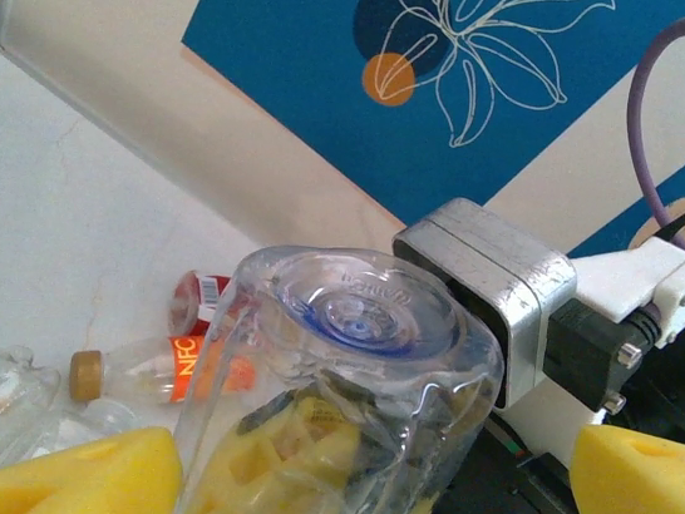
Can you tell how far the spot at pixel x=578, y=445 is from the camera?
A: 88 millimetres
B: 129 millimetres
=> A
What's the distance from my viewpoint to the spot at pixel x=552, y=197?
A: 584 millimetres
B: 2118 millimetres
C: 1112 millimetres
D: 307 millimetres
=> A
Let me know the depth of the spot at pixel x=446, y=97.
A: 1201 millimetres
B: 562 millimetres
=> B
Measure the straight-line distance from the spot at pixel x=492, y=75 to the spot at pixel x=578, y=445.
A: 519 millimetres
B: 1087 millimetres
C: 359 millimetres
D: 751 millimetres
=> A
depth from camera for the spot at pixel x=188, y=153
A: 1390 millimetres
B: 702 millimetres
=> B
What's the straight distance from the spot at pixel x=172, y=415 over to the spot at pixel x=188, y=153?
A: 92 millimetres
B: 188 millimetres
C: 385 millimetres
D: 45 millimetres
=> C
Can you estimate how far the spot at pixel x=151, y=396 is from the spot at pixel x=552, y=197?
A: 241 millimetres
B: 58 millimetres
C: 118 millimetres
D: 490 millimetres
=> D
What depth would a depth sensor at the camera report for the spot at pixel x=172, y=415?
A: 455 millimetres
B: 242 millimetres
=> A
